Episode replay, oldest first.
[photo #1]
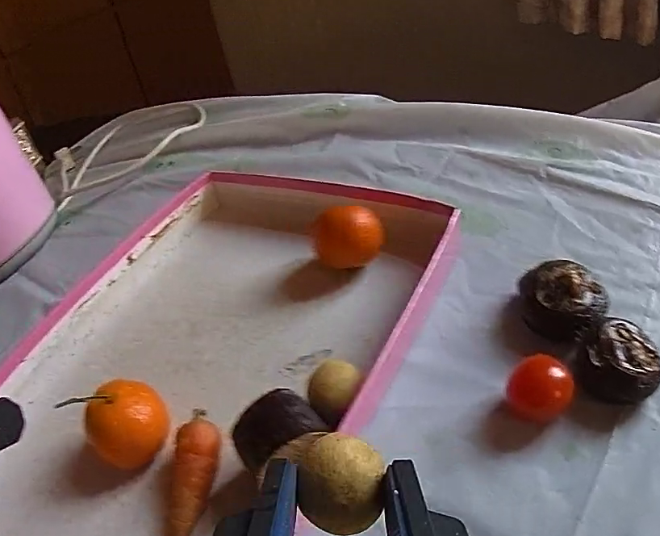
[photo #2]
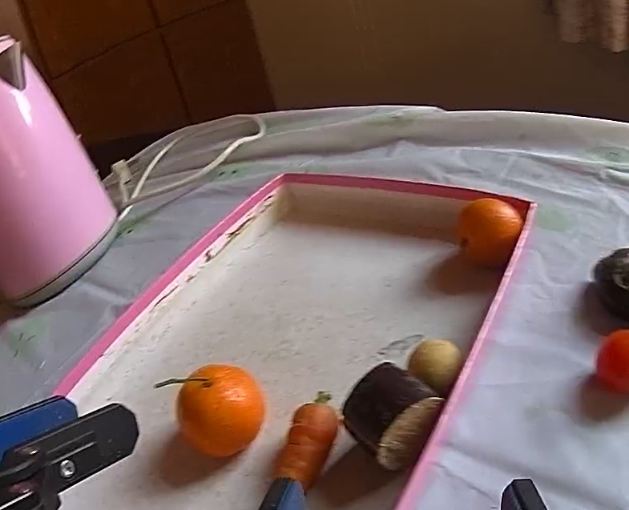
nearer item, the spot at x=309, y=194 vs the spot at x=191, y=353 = spot at x=191, y=353
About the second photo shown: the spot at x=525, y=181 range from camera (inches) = 13.6
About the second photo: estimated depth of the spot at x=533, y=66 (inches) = 44.4
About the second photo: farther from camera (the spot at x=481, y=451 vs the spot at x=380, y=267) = spot at x=380, y=267
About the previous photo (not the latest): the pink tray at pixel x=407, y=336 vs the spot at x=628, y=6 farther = spot at x=628, y=6
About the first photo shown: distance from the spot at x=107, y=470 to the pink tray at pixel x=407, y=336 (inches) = 6.2
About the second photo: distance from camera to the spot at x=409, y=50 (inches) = 53.2
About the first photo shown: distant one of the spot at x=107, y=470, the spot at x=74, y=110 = spot at x=74, y=110
